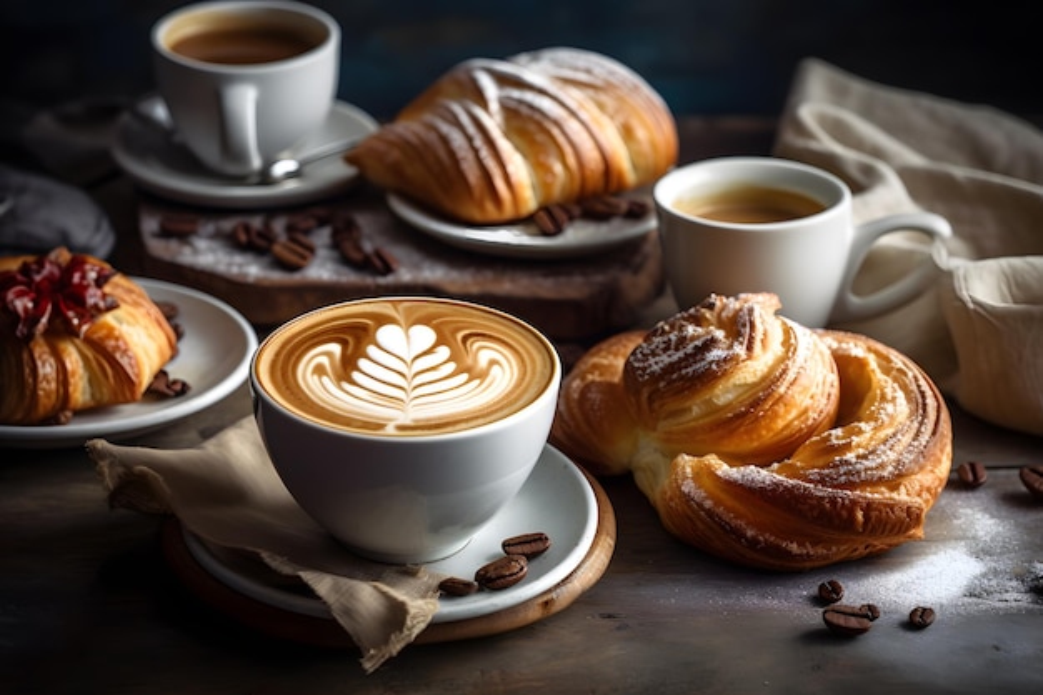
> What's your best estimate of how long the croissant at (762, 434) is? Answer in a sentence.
The longest visible dimension of the croissant at (762, 434) is 0.142 m.
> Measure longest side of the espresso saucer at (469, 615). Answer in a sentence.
Judging from the image, the espresso saucer at (469, 615) is about 0.145 m long.
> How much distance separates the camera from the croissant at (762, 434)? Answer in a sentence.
The croissant at (762, 434) is at a depth of 0.812 m.
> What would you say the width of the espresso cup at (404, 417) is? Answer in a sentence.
The span of the espresso cup at (404, 417) from edge to edge is 0.097 m.
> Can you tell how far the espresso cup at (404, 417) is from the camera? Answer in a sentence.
In camera coordinates, the espresso cup at (404, 417) has a depth of 0.738 m.
